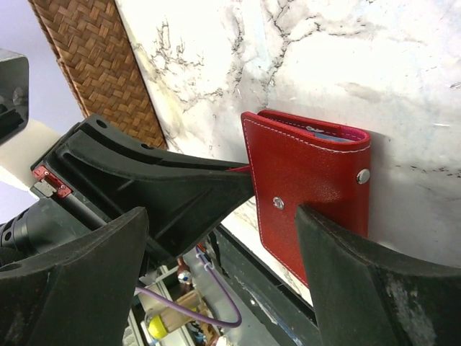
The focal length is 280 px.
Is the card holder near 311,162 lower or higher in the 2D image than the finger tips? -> Higher.
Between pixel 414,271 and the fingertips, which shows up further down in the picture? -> Pixel 414,271.
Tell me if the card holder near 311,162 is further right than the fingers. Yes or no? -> Yes.
